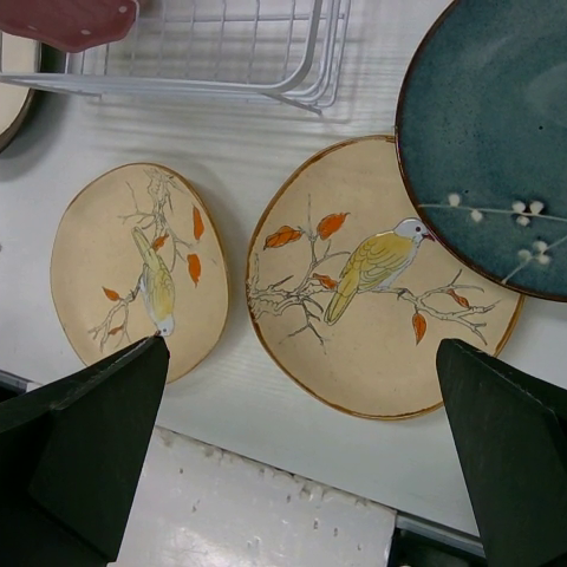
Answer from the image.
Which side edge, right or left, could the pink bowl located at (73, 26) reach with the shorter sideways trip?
Left
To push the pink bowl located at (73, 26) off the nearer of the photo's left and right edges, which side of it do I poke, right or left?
Right
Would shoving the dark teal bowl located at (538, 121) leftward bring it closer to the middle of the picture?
Yes
